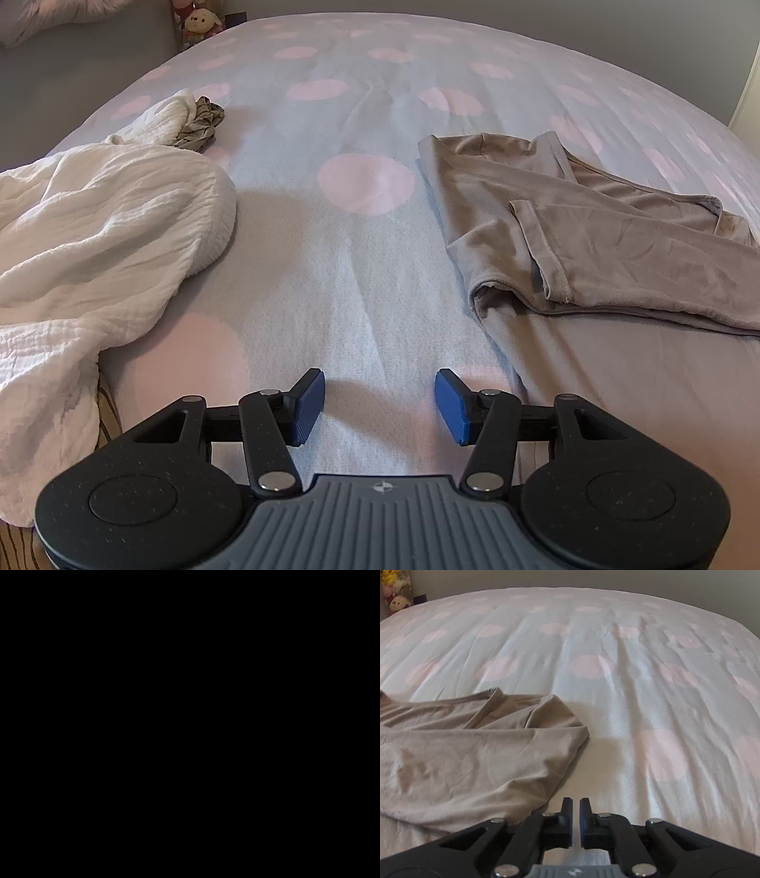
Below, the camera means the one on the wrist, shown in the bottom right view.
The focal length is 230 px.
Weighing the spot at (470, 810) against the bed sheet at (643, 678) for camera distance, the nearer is the spot at (470, 810).
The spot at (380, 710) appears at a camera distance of 280 millimetres.
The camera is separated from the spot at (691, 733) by 263 millimetres.
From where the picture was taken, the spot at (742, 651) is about 500 millimetres away.
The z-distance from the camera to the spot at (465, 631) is 485 millimetres.
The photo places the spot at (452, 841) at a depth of 67 millimetres.
